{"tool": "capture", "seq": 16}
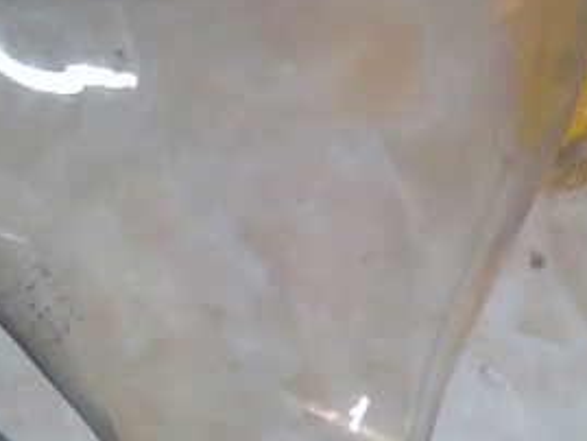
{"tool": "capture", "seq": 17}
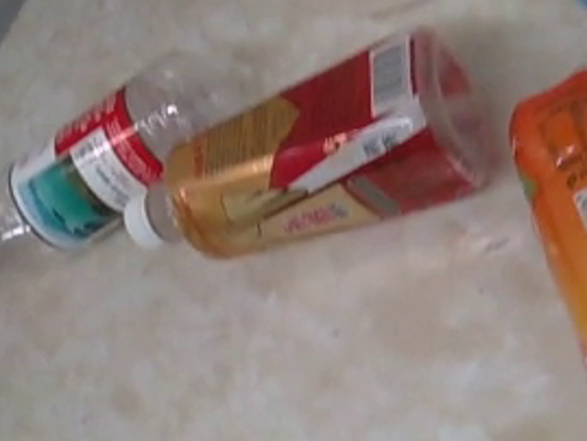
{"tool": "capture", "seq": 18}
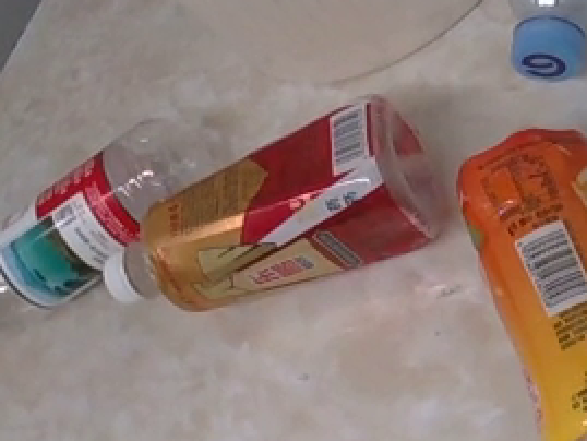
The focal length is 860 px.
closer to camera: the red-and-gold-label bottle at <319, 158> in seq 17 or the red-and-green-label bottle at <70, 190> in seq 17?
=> The red-and-gold-label bottle
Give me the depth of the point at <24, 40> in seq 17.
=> About 0.684 m
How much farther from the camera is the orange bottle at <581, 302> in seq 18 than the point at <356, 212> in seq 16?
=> 0.225 m
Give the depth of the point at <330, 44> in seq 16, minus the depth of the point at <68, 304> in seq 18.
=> -0.478 m
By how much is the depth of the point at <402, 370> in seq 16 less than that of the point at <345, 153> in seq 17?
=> 0.278 m
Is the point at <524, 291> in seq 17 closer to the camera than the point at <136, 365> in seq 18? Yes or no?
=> Yes
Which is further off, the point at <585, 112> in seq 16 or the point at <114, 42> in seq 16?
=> The point at <585, 112> in seq 16
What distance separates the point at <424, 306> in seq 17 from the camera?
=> About 0.373 m
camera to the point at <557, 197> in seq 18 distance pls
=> About 0.321 m
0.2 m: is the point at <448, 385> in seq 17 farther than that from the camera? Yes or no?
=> Yes
